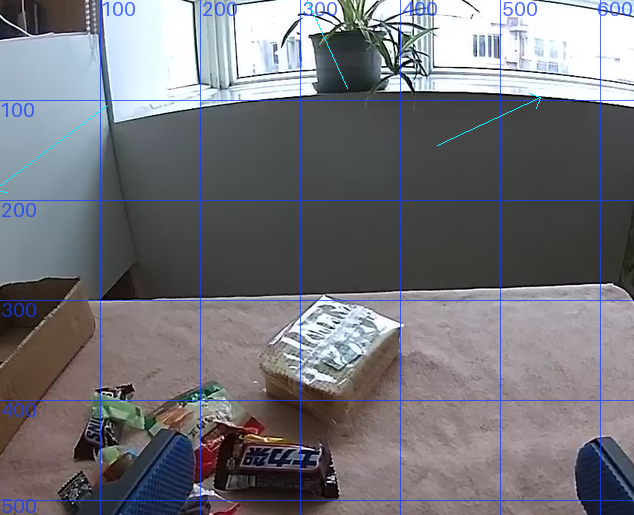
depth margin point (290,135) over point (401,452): 56.1 cm.
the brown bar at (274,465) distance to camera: 27.3 cm.
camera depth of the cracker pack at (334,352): 35.6 cm.
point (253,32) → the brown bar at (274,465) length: 153.9 cm.
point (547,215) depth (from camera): 85.4 cm.
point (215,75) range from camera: 150.1 cm.
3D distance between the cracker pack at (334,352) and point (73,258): 63.0 cm.
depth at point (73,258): 77.4 cm.
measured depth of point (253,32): 148.8 cm.
